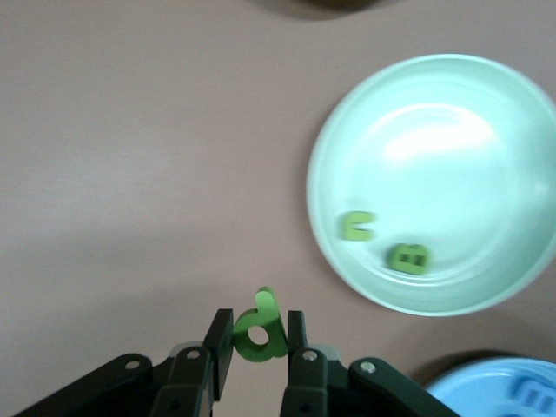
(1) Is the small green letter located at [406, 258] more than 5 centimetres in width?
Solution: no
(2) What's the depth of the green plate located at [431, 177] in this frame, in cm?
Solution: In this image, the depth of the green plate located at [431, 177] is roughly 27.6 centimetres.
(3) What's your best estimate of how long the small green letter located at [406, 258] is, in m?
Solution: The estimated length of the small green letter located at [406, 258] is 0.032 metres.
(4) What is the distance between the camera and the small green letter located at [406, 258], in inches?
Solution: In camera coordinates, the small green letter located at [406, 258] has a depth of 11.0 inches.
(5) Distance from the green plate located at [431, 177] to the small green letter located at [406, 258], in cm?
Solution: distance from the small green letter located at [406, 258] to the green plate located at [431, 177] is roughly 7.0 centimetres
